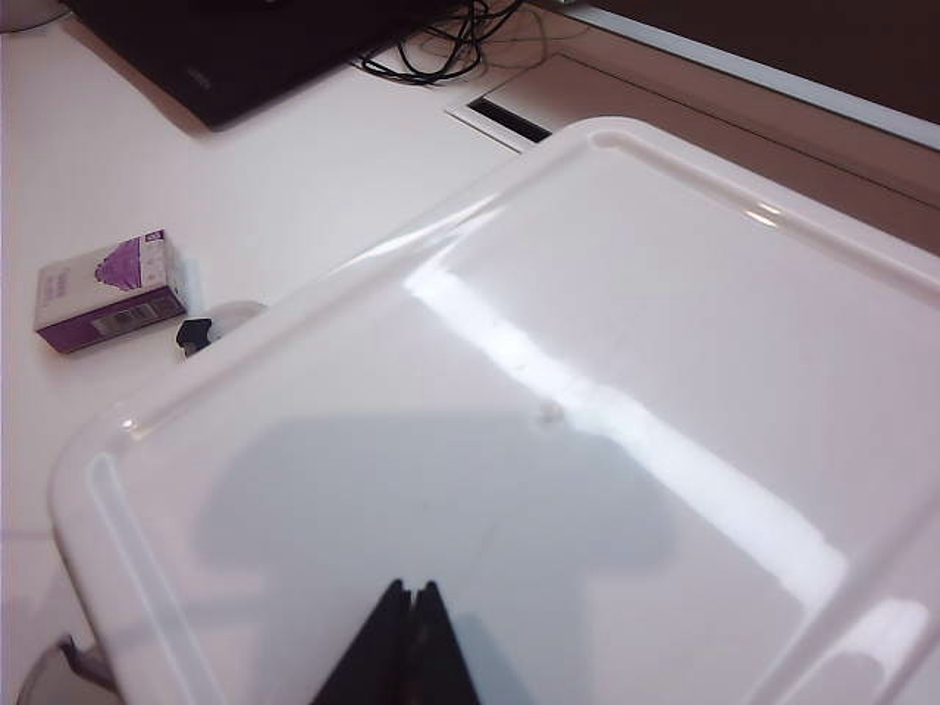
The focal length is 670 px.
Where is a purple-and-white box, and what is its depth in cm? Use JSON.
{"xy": [99, 294], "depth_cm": 37.1}
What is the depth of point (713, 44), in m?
0.464
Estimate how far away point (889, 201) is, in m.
0.371
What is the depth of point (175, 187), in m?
0.479
